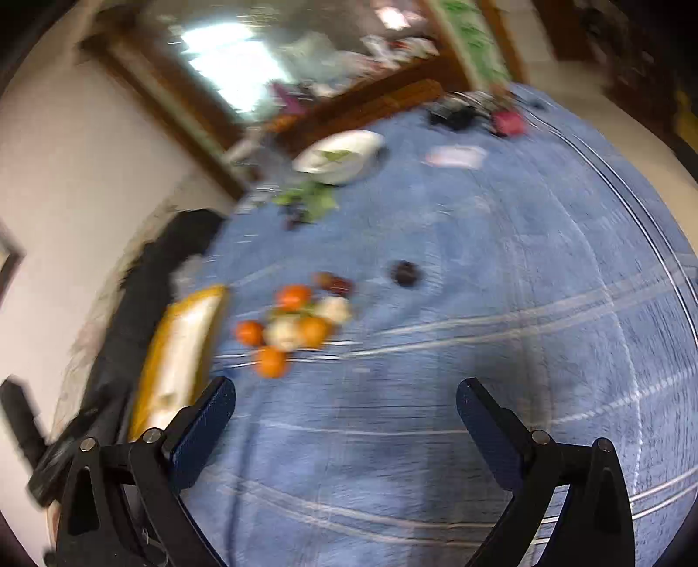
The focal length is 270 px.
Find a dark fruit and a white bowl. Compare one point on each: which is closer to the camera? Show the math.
Dark fruit: pixel (405, 274), depth: about 24.1 cm
White bowl: pixel (362, 142), depth: about 44.1 cm
Comparison: 24.1 < 44.1
Answer: dark fruit
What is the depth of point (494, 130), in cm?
29.9
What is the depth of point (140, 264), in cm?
111.4
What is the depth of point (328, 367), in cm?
25.3
